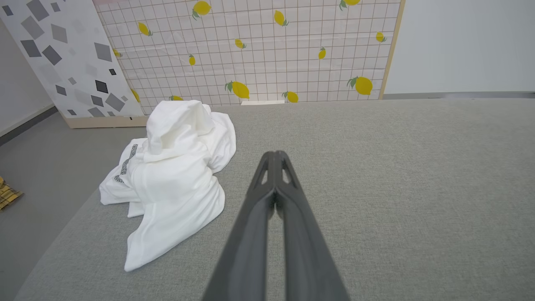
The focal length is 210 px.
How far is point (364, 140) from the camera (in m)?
0.347
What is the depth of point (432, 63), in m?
1.017
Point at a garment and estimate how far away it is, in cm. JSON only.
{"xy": [171, 176], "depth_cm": 24.9}
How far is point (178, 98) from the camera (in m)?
1.054
